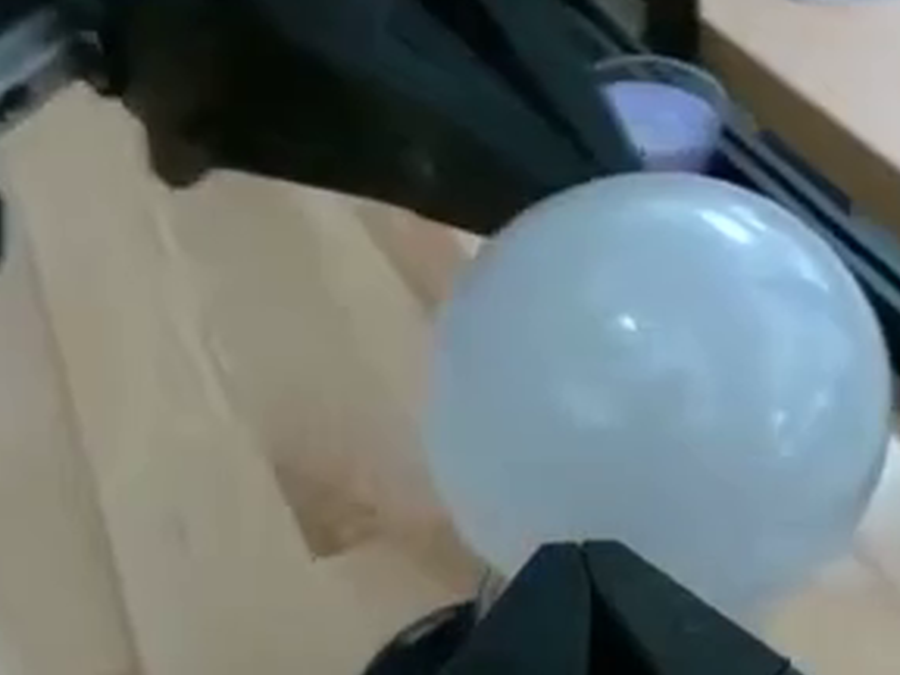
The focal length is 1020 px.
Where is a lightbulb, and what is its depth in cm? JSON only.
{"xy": [657, 417], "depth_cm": 12.6}
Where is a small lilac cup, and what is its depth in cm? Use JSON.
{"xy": [664, 95], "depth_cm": 37.4}
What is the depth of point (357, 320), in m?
0.329
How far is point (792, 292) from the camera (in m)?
0.134
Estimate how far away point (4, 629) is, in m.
0.241
